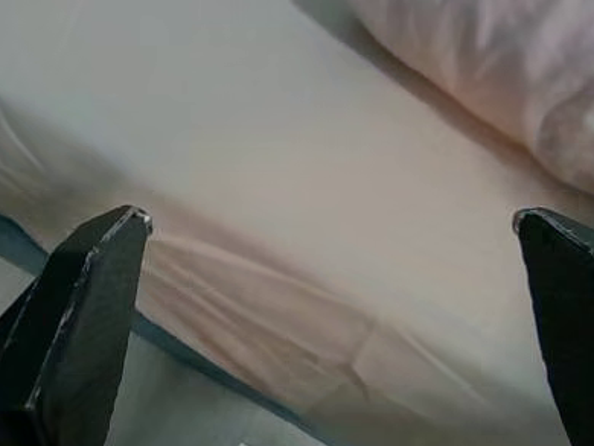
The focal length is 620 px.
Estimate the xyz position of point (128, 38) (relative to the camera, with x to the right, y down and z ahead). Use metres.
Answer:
(-0.097, -0.106, 0.346)

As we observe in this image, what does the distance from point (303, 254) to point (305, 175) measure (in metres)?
0.044

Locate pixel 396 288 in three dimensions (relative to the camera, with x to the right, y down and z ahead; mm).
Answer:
(51, 33, 321)

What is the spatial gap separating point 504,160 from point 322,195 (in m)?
0.109

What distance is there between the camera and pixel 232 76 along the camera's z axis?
349 mm

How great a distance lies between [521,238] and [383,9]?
24.4 centimetres

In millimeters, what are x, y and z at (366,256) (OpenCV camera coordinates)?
(36, 17, 323)

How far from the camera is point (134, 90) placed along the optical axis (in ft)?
1.095

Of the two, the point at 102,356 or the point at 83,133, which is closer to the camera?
the point at 102,356

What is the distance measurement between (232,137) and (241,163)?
1.6 cm

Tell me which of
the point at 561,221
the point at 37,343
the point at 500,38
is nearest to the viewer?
the point at 37,343

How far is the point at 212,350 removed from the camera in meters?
0.390

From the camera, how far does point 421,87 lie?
1.196ft

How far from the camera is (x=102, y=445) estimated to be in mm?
89

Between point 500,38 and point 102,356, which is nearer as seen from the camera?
point 102,356

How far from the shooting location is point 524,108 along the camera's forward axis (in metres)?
0.305

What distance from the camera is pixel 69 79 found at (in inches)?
12.95

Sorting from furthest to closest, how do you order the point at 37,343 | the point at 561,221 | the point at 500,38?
the point at 500,38
the point at 561,221
the point at 37,343

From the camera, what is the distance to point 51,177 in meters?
0.332

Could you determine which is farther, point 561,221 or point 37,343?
point 561,221

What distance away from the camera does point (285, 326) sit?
0.333 m

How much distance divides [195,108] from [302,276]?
0.357ft

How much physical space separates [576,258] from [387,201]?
0.244 meters
